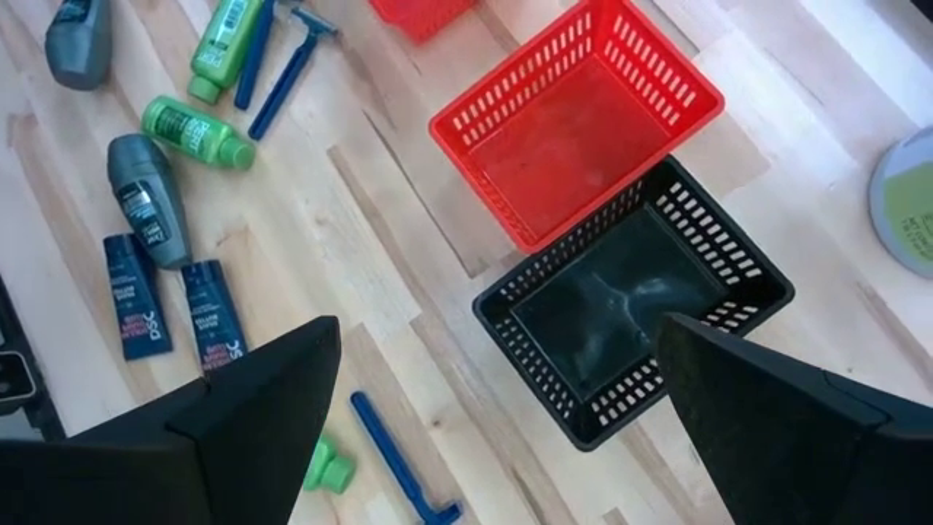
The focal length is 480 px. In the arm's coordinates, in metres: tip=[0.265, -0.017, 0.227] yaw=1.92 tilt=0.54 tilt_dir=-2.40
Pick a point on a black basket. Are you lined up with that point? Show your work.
Black basket: pixel (633, 315)
Where the gripper would land: (554, 332)
Offset right in the image: about 0.054 m
Offset up in the image: about 0.011 m
Image right, in the arm's axes = (cos(yaw), sin(yaw)) = (cos(1.92), sin(1.92)) = (-0.342, 0.940)
Image up, in the arm's axes = (-sin(yaw), cos(yaw)) = (-0.940, -0.342)
Move = offset right * image right + offset up * image up = 0.054 * (-0.342, 0.940) + 0.011 * (-0.940, -0.342) = (-0.029, 0.047) m
Goal = tip + move = (0.265, -0.017) + (-0.029, 0.047) = (0.236, 0.030) m
Distance to move = sqrt((-0.029)^2 + 0.047^2) = 0.055 m
Lined up (within 0.02 m)? 0.055 >= 0.02, so no
